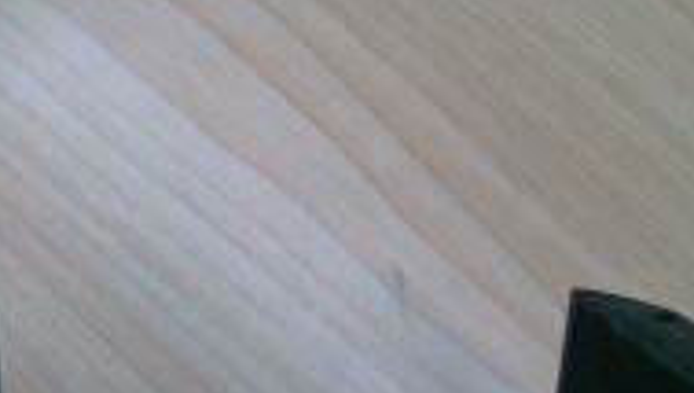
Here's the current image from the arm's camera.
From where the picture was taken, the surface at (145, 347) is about 127 mm away.
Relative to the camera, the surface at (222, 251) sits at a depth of 141 mm.
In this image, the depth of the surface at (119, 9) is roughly 159 mm.
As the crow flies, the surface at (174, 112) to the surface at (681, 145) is 113 mm.
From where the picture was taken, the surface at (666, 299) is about 170 mm away.
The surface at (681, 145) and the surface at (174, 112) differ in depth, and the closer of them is the surface at (174, 112).
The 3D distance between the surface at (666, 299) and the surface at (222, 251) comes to 90 mm.
